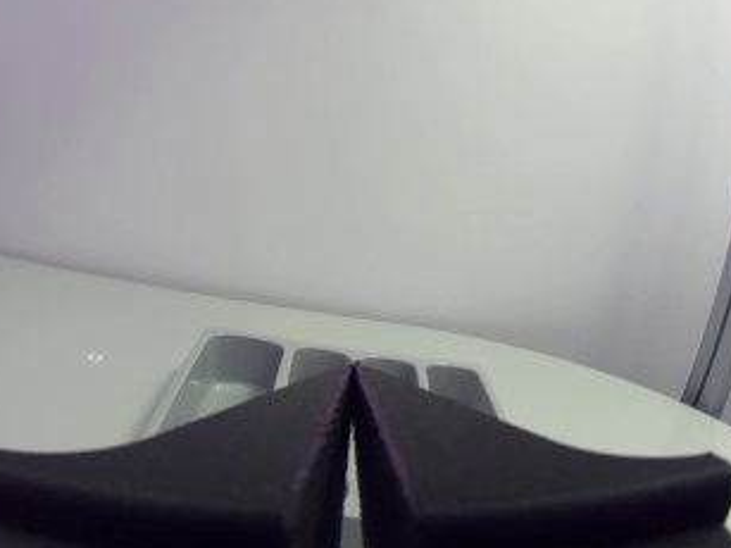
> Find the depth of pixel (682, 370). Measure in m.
0.895m
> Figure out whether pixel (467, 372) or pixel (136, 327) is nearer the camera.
pixel (467, 372)
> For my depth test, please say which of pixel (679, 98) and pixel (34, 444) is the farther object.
pixel (679, 98)
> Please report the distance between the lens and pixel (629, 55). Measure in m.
0.737m
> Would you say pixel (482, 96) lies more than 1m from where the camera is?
no
